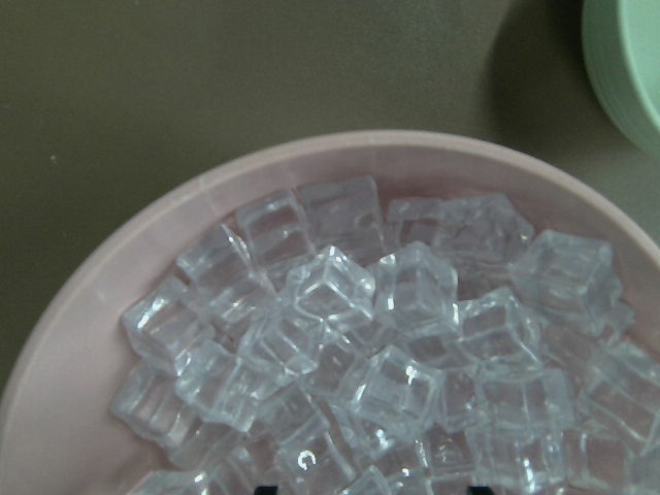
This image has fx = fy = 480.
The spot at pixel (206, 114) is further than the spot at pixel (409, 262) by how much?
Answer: 4.4cm
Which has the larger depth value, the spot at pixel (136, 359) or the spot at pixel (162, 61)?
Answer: the spot at pixel (162, 61)
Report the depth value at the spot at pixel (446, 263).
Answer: 15.4cm
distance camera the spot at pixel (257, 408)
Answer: 17.1cm
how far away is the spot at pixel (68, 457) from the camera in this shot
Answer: 15.3cm
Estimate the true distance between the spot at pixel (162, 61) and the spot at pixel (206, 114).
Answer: 2.7cm
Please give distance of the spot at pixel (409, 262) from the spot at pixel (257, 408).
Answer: 7.6cm
